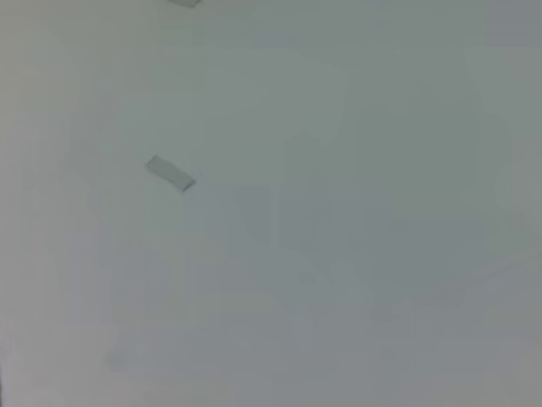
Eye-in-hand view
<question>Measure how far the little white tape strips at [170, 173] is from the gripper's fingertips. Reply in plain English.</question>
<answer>roughly 32.8 cm</answer>
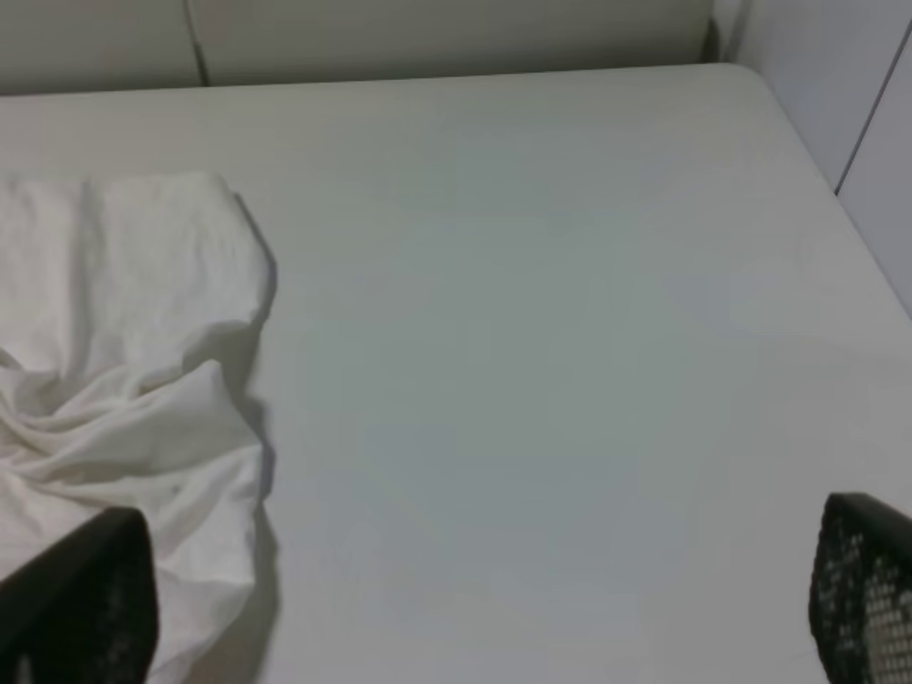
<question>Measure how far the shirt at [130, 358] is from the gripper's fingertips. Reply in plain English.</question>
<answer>roughly 36.7 cm</answer>
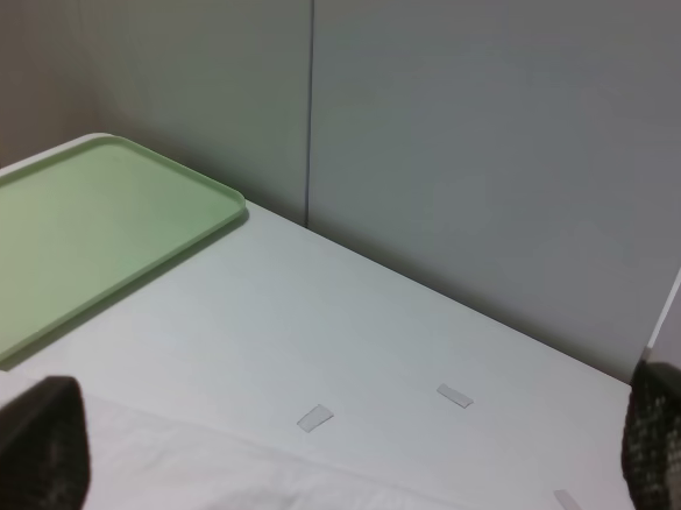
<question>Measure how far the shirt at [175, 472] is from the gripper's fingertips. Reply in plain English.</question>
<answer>roughly 43.1 cm</answer>
